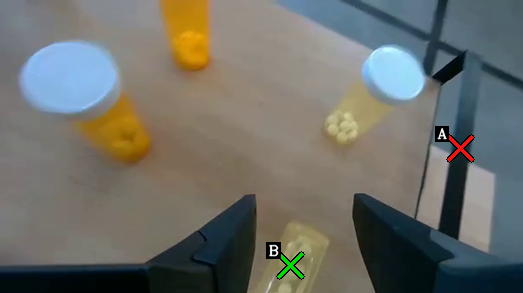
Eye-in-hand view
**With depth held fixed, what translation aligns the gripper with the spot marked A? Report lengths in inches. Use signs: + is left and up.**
[-3, 0]

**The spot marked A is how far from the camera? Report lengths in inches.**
6

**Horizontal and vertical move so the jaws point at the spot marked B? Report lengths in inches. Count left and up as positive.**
[0, -2]

